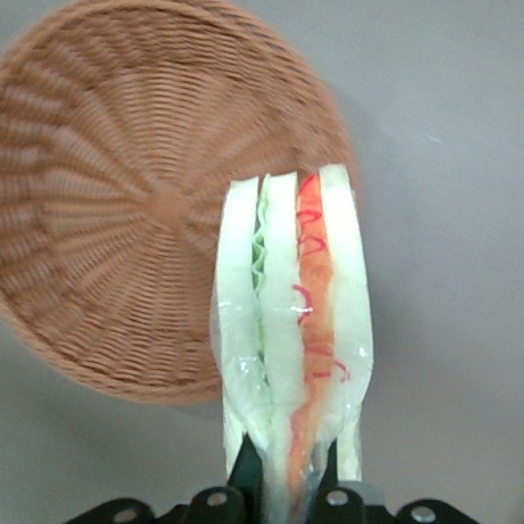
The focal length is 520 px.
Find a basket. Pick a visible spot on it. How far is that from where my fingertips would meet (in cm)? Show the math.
Where the fingertips would meet: pixel (293, 457), depth ≈ 16.3 cm
Basket: pixel (120, 116), depth ≈ 39.6 cm
Ahead = object depth - fingertip depth = 39.6 - 16.3 = 23.3 cm
Right of the fingertips ≈ -15.1 cm
Down from the fingertips ≈ -18.9 cm
Total distance = sqrt(ahead^2 + right^2 + down^2) = sqrt(23.3^2 + (-15.1)^2 + (-18.9)^2) = 33.6 cm
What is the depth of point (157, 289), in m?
0.417
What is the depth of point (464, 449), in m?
0.443
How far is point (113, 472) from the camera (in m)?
0.464
